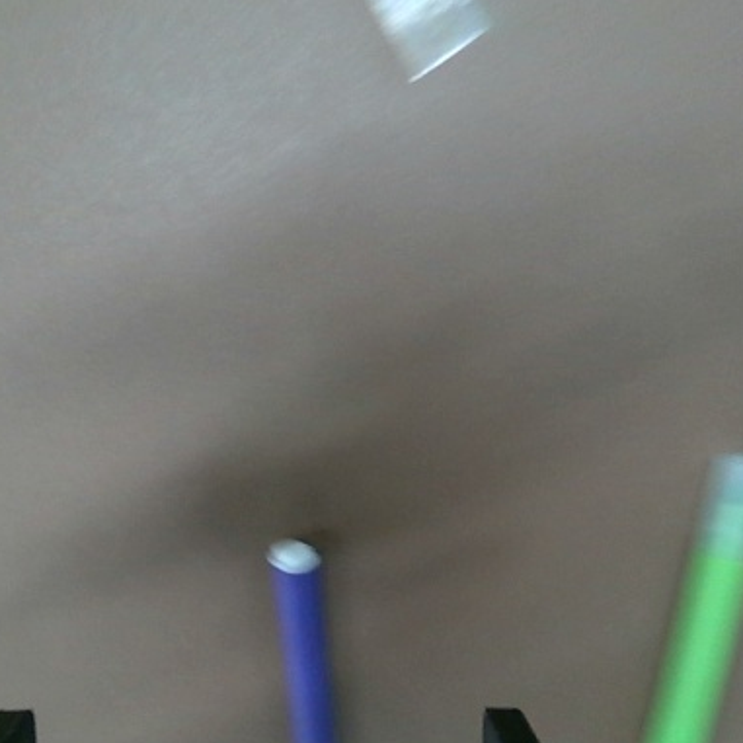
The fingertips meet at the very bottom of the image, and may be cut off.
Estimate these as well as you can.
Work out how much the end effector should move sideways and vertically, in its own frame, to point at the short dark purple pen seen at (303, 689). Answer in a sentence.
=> The gripper should go 0.8cm right and 4.1cm down.
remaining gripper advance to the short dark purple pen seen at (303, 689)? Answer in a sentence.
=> I'd say 11.6cm.
